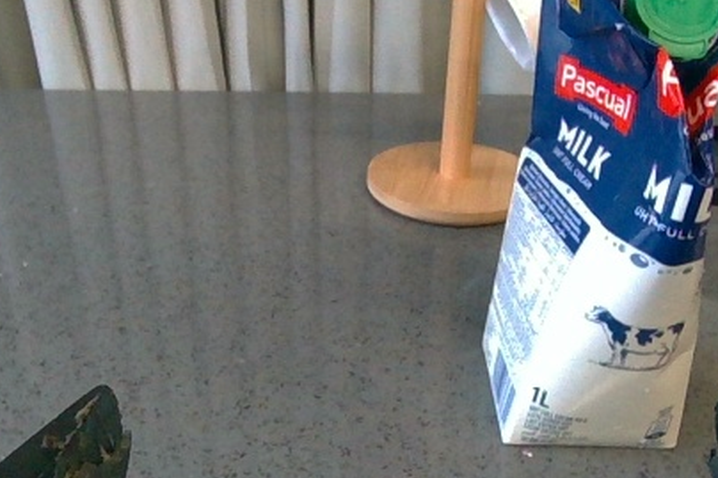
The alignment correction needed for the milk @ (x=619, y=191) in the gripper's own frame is 8.5 centimetres right and 3.4 centimetres down.
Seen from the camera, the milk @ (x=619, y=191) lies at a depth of 24.1 centimetres.
